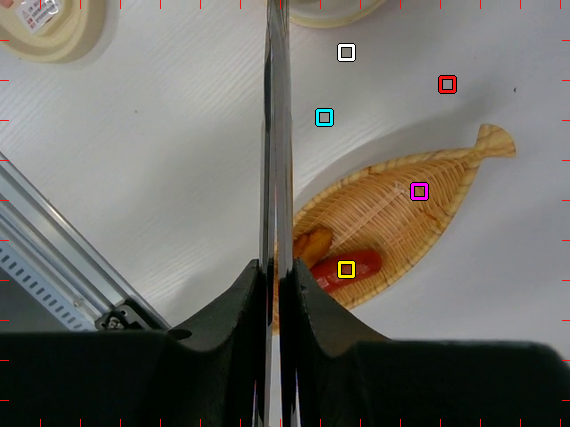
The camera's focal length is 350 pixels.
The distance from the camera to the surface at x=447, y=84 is 0.267 metres.
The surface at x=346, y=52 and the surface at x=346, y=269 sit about 0.180 metres from each other.
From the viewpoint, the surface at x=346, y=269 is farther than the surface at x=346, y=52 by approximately 0.044 metres.
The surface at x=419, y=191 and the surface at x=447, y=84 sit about 0.087 metres from each other.
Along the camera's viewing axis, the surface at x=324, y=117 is 0.293 metres out.
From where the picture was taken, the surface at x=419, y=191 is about 0.297 metres away.
